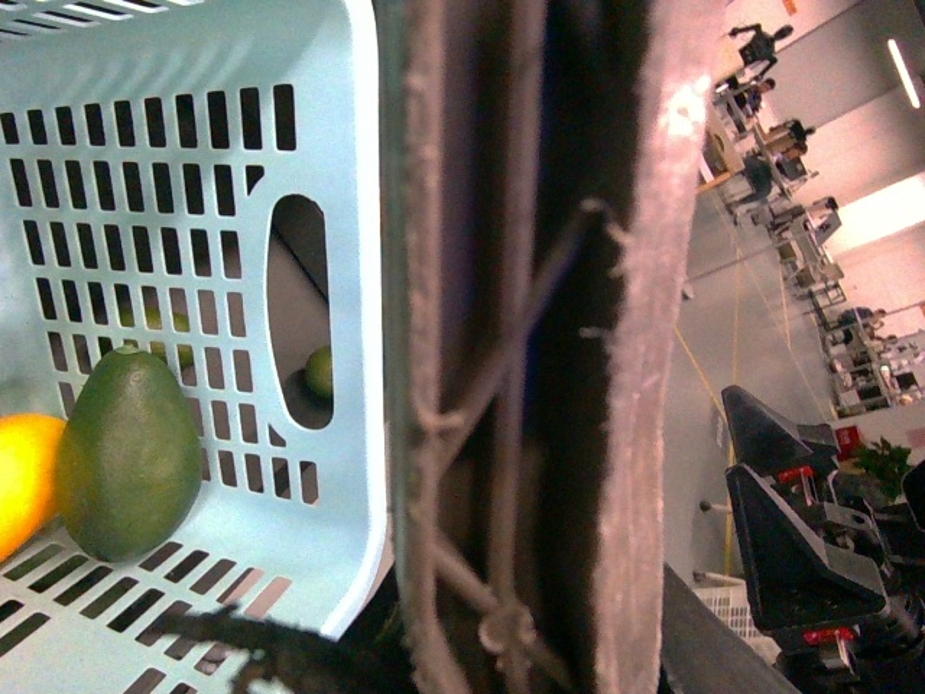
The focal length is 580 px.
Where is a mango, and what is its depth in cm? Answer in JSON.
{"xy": [22, 479], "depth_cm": 25.2}
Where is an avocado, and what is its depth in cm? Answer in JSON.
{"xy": [127, 456], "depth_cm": 25.7}
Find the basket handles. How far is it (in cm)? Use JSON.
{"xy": [359, 275], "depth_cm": 23.8}
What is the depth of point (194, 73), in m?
0.24
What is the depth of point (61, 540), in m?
0.28
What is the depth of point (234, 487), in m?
0.30
